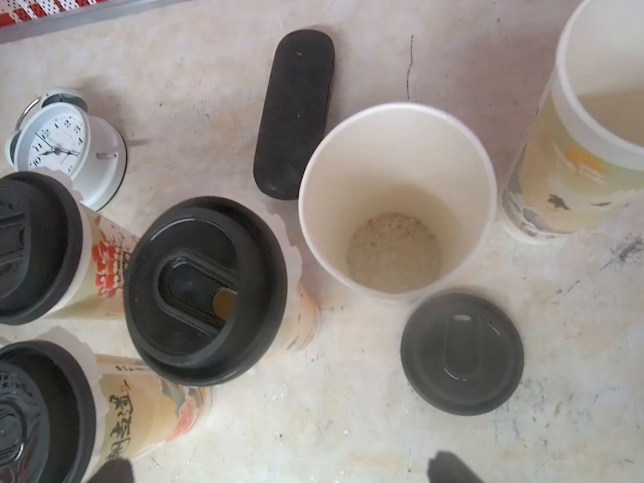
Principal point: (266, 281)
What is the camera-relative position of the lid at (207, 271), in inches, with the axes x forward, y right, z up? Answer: 7.1, -1.3, 0.1
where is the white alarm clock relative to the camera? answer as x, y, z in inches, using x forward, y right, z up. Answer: 16.7, -9.3, 5.6
